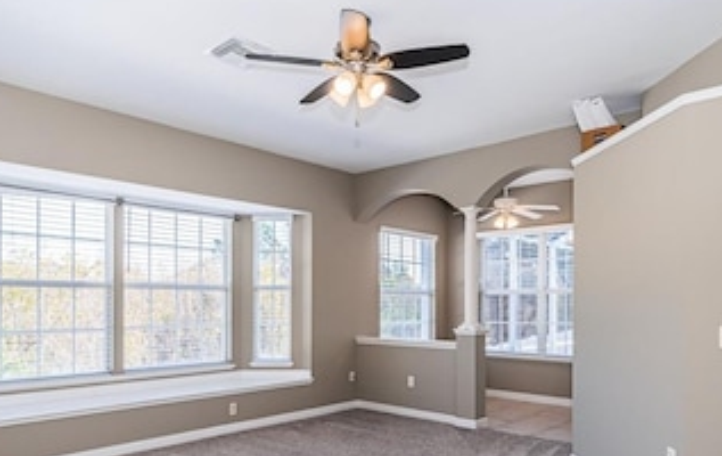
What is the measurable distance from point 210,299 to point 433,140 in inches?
113

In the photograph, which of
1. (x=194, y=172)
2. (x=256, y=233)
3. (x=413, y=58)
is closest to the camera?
(x=413, y=58)

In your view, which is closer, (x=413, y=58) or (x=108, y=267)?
(x=413, y=58)

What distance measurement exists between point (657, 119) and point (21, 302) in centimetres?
498

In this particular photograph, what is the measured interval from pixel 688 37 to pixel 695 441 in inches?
95.7

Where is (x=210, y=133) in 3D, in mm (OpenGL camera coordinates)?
(-1445, 848, -5587)

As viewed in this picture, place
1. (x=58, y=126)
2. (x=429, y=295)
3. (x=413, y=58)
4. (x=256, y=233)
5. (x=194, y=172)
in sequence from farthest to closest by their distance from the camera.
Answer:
1. (x=429, y=295)
2. (x=256, y=233)
3. (x=194, y=172)
4. (x=58, y=126)
5. (x=413, y=58)

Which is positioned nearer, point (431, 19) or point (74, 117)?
point (431, 19)

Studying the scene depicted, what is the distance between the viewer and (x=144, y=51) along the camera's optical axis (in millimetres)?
3854

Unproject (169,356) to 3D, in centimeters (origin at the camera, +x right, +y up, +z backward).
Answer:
(-200, -136, -574)

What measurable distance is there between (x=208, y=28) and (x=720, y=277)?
324 cm

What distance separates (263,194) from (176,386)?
2154 mm

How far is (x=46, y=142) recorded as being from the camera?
447 centimetres

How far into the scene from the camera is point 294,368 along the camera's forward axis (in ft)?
21.3

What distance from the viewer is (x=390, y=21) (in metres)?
3.52

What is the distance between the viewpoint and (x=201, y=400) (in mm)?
5238

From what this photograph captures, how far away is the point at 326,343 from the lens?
6608 mm

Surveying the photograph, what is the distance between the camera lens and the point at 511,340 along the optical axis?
8.41 meters

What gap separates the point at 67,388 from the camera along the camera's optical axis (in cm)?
485

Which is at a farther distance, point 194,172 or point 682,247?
point 194,172

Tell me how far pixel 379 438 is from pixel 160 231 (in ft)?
9.92

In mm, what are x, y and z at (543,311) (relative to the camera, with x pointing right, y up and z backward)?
(2540, -1230, -8182)

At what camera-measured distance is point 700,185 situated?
3.45 metres
